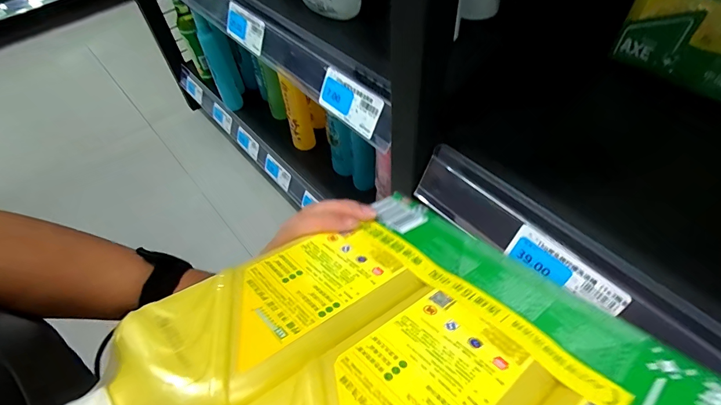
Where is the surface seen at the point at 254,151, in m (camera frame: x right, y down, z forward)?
(-0.213, -0.102, 0.779)

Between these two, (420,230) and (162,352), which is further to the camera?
(420,230)

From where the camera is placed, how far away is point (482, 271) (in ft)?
0.782

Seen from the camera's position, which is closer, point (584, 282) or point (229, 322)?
point (229, 322)

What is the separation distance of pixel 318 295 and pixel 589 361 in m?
0.138

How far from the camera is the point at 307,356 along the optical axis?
0.181m

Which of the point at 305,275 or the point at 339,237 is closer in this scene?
the point at 305,275

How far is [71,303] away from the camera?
0.924ft

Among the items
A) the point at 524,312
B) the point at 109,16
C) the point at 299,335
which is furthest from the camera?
the point at 109,16

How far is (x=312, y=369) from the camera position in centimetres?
17.4

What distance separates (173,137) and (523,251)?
1130 mm

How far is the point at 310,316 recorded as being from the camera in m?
0.200

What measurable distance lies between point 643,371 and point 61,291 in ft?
1.175

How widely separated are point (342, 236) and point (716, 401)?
0.657ft

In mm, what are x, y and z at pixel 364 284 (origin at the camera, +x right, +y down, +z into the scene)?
(2, 47, 222)

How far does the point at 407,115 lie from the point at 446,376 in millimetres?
195

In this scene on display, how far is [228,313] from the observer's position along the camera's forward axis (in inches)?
7.78

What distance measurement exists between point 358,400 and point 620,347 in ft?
0.447

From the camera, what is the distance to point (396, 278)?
0.750 feet

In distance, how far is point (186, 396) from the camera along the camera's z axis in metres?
0.164

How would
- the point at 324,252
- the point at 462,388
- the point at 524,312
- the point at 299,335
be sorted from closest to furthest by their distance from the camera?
the point at 462,388, the point at 299,335, the point at 524,312, the point at 324,252

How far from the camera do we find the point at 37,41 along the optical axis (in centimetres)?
137.4

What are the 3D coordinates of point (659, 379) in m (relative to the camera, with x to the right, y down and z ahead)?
(0.139, 0.082, 0.183)
